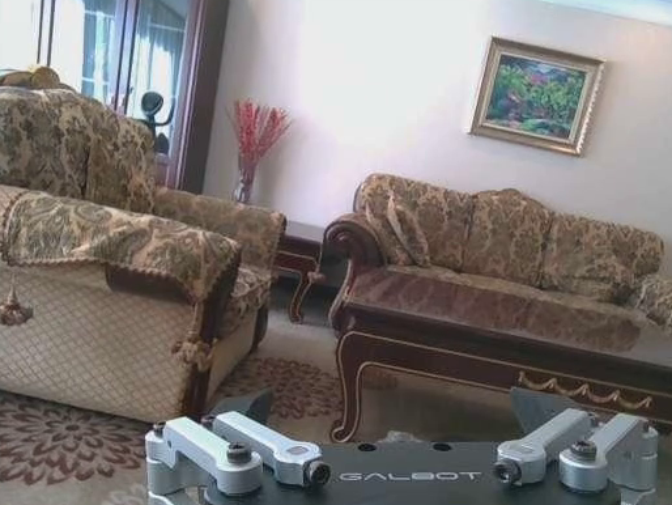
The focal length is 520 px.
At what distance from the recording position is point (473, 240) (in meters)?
3.382

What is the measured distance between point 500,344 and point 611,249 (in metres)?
2.042

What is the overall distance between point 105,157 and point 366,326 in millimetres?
1102

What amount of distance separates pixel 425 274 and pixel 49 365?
186.7 centimetres

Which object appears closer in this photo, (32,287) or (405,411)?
(32,287)

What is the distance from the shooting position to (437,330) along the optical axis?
5.453 ft

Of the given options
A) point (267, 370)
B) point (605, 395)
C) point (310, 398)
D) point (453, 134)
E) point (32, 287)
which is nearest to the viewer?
point (32, 287)

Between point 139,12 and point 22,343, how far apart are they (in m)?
2.507

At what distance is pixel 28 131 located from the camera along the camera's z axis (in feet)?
5.177

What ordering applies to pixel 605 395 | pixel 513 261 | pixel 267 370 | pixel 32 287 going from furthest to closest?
pixel 513 261 → pixel 267 370 → pixel 605 395 → pixel 32 287

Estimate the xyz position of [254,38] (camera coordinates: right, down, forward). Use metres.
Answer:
(-0.560, -1.476, 3.675)

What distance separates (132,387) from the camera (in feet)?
5.131

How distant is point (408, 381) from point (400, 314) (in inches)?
36.67

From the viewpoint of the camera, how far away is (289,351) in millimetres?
2565

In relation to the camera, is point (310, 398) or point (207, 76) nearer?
point (310, 398)

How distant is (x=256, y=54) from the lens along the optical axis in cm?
368.7

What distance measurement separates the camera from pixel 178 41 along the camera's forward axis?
11.037 ft

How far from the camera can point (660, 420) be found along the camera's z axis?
5.373ft

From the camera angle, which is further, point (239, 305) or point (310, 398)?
point (310, 398)

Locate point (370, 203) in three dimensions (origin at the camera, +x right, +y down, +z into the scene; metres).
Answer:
(0.211, -0.292, 3.121)

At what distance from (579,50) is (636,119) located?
61.8 cm

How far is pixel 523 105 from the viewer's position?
11.611 ft

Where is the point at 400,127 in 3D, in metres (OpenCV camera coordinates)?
(0.458, -0.874, 3.650)
